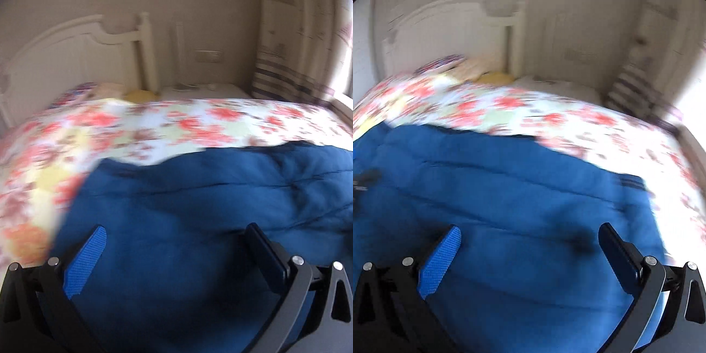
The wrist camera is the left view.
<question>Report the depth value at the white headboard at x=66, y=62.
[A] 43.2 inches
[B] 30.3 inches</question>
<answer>[B]</answer>
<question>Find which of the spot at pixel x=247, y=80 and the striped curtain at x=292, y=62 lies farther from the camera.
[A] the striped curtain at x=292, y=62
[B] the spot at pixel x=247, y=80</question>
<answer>[B]</answer>
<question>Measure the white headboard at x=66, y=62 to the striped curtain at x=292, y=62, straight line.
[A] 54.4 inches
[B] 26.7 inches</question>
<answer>[A]</answer>
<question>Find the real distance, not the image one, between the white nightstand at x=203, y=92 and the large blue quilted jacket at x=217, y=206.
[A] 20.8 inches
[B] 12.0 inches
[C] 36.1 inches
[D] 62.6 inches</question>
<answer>[C]</answer>
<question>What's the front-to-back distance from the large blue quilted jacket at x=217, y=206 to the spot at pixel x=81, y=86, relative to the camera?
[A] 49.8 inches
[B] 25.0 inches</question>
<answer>[B]</answer>
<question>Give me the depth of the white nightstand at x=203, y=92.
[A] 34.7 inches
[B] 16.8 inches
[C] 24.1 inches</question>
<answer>[A]</answer>
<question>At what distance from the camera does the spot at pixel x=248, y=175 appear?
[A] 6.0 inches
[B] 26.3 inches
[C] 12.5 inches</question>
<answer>[A]</answer>
